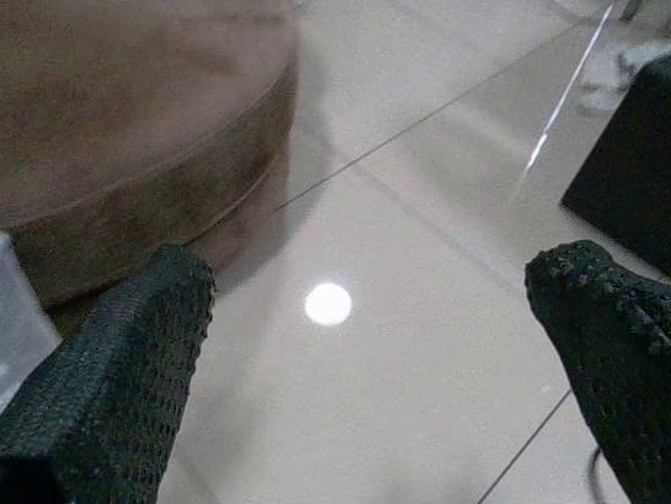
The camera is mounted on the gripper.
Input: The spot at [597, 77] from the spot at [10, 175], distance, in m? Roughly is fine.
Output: Approx. 1.28m
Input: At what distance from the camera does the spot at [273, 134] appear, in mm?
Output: Approx. 686mm
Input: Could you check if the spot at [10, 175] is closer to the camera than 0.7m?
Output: Yes
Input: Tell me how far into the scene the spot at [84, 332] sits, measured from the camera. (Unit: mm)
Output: Approx. 69mm
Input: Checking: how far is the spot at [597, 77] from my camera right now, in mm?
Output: Approx. 1222mm
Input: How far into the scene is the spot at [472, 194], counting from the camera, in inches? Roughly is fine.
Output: Approx. 39in
